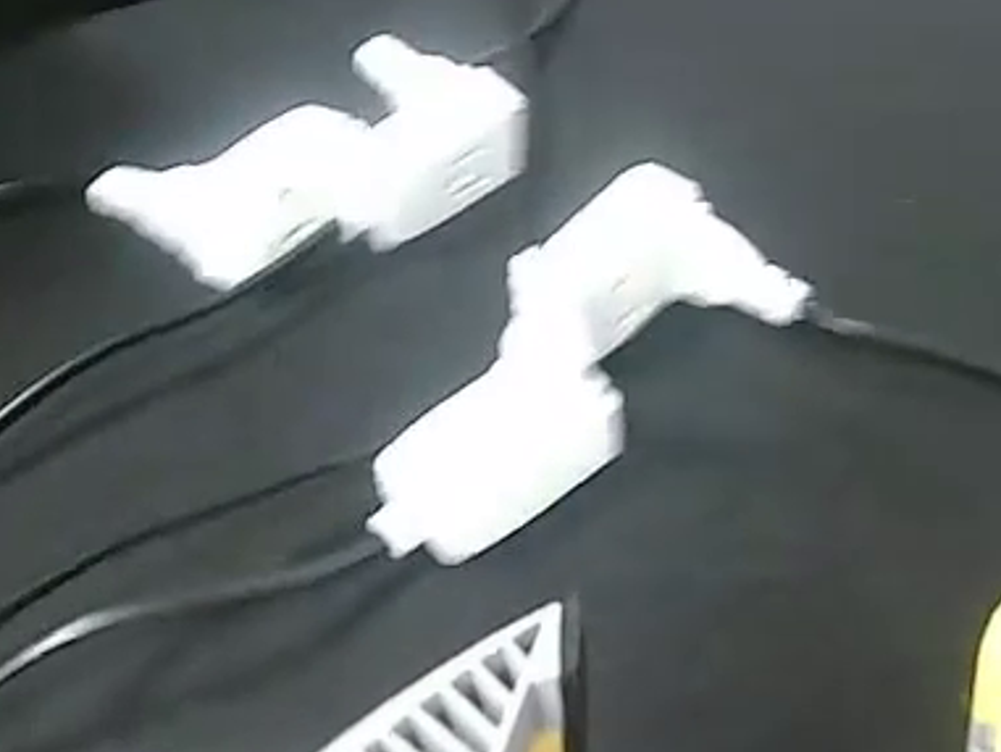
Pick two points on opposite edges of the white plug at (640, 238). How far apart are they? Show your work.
Actual span ≈ 3.8 cm
Edges: (628, 172), (655, 314)
Span in pixels = √((655 - 628)² + (314 - 172)²) = 145 px
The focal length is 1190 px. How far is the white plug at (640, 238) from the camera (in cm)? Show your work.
Depth = focal length · actual span / span in pixels = 1190 · 3.8 / 145 = 31.2 cm
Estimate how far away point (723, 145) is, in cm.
36.5
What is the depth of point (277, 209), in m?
0.319
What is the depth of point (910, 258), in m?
0.331
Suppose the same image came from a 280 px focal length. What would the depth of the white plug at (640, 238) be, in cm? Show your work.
Depth = focal length · actual span / span in pixels = 280 · 3.8 / 145 = 7.3 cm
